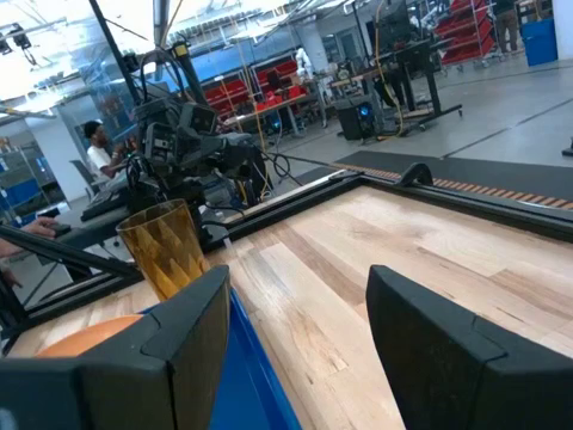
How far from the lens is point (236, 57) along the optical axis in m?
5.175

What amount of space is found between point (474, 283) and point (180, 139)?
41.2cm

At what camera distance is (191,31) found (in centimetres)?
485.7

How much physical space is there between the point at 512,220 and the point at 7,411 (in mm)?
550

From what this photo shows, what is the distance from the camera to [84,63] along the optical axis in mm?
4824

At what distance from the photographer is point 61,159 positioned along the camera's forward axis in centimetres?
494.9

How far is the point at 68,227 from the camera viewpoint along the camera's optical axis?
44.57 inches

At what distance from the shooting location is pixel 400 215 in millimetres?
632

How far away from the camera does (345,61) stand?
5.280 metres

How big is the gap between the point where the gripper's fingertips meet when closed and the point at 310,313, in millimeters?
359

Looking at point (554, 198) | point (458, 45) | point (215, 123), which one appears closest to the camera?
point (215, 123)

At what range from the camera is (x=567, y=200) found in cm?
250.9

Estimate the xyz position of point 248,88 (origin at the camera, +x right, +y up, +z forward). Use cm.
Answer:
(-50.6, 166.0, 513.7)

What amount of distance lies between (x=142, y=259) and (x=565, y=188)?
300.5 centimetres

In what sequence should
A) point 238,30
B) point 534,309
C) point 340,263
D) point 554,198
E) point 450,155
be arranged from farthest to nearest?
1. point 238,30
2. point 450,155
3. point 554,198
4. point 340,263
5. point 534,309

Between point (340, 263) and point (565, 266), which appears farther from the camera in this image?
point (340, 263)

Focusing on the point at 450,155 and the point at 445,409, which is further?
the point at 450,155

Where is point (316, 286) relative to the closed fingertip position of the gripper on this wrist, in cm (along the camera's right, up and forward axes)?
(3.5, -7.2, 39.7)

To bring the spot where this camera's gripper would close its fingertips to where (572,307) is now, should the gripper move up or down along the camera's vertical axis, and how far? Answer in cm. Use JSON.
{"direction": "down", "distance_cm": 5.9}

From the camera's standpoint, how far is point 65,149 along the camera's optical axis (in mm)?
4948

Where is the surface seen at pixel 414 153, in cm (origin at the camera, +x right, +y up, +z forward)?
(137.8, 66.5, 431.8)

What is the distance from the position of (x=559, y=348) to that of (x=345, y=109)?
17.775ft

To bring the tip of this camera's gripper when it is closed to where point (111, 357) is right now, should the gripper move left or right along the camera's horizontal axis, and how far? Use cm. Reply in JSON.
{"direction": "left", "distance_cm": 3.1}

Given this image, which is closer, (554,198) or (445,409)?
(445,409)

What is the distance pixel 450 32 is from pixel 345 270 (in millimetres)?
6231

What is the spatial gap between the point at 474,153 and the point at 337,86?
88.03 inches

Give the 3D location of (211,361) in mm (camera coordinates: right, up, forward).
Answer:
(-17, -32, 85)
